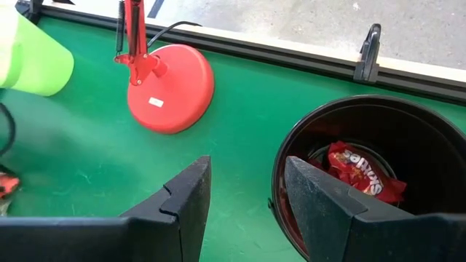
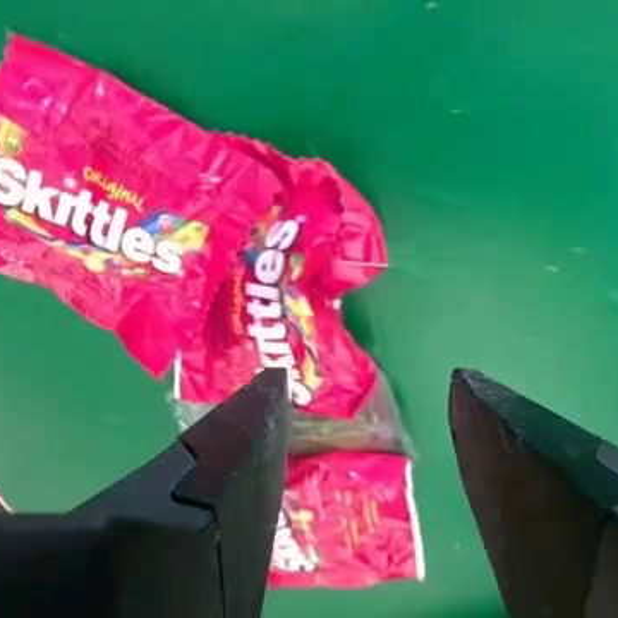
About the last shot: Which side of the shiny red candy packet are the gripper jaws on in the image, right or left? right
